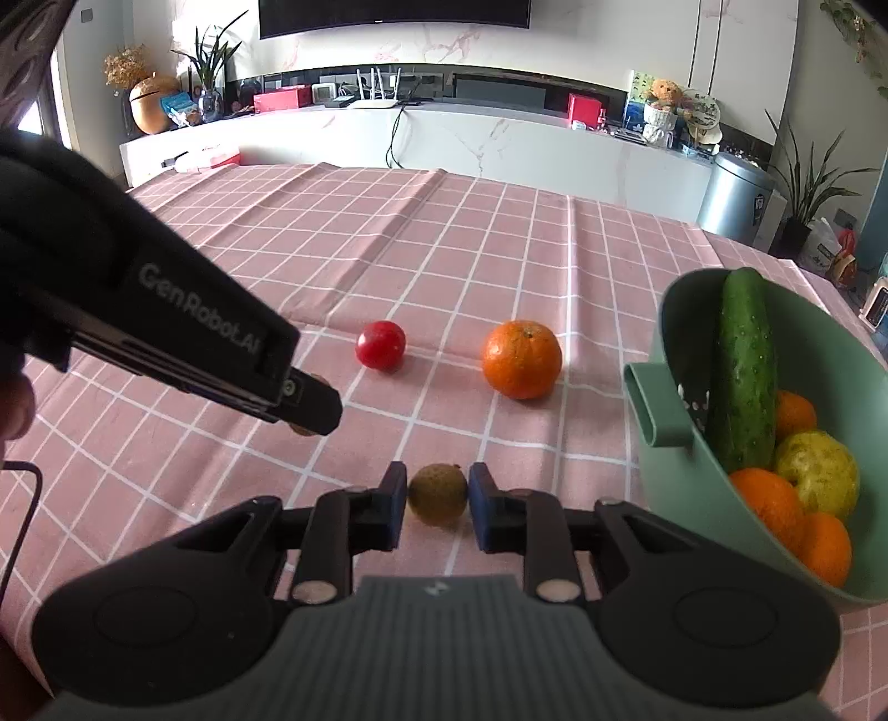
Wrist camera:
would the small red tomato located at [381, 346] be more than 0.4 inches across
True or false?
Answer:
true
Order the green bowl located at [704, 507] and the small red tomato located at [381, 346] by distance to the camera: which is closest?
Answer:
green bowl
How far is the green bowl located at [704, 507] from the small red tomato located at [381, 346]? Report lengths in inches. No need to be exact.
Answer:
7
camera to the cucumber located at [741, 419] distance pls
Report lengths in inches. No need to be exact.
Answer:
6
